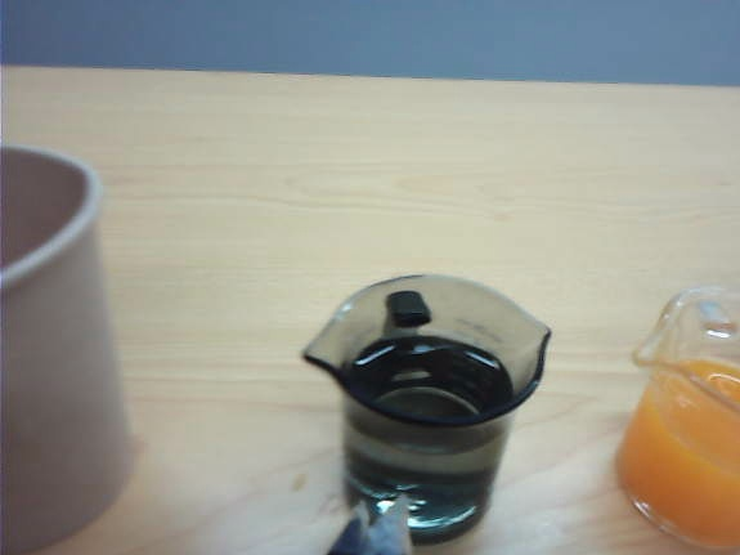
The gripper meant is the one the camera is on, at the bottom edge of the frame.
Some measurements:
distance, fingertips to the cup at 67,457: 10.1 cm
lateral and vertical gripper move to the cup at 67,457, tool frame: 8.3 cm left, 2.8 cm down
